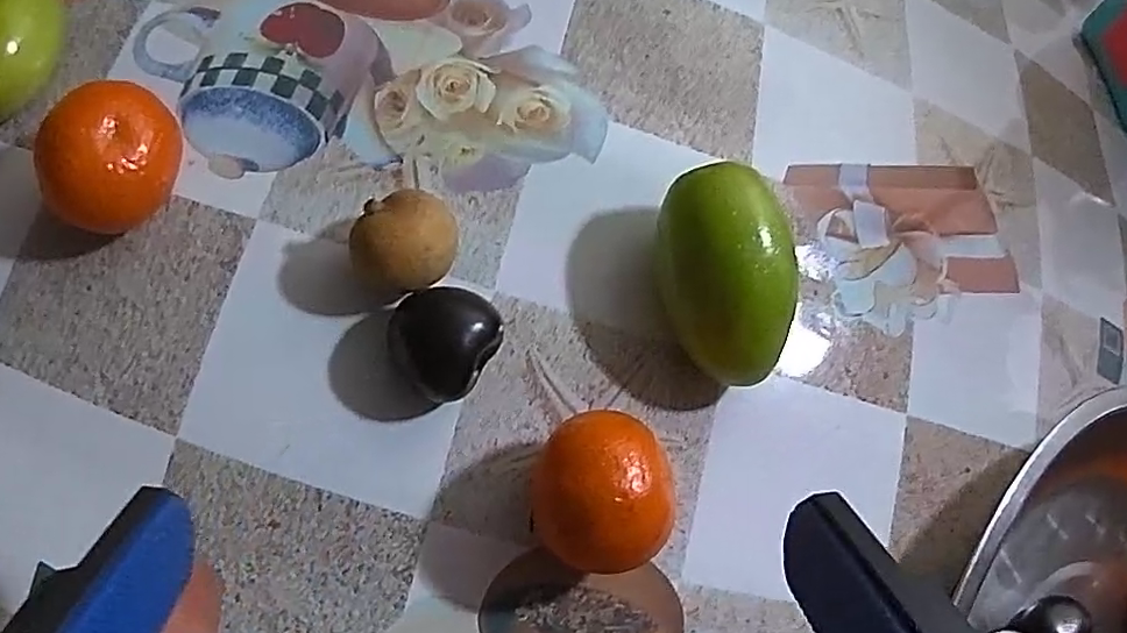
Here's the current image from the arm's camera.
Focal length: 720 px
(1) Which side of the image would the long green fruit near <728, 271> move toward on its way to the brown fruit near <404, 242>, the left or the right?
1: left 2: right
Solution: 1
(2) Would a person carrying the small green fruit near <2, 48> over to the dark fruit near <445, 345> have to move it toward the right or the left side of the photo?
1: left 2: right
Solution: 2
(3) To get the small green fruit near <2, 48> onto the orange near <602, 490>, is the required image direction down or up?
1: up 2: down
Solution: 2
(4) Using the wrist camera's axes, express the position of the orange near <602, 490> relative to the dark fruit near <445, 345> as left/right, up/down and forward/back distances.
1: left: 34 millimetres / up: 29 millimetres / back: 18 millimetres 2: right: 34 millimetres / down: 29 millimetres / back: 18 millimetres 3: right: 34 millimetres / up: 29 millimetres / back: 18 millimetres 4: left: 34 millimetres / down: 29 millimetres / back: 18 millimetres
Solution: 2
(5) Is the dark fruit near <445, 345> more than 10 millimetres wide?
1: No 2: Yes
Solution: 2
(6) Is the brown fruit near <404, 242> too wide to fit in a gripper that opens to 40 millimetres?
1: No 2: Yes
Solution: 1
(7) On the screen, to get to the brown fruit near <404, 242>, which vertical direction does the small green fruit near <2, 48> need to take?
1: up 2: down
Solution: 2
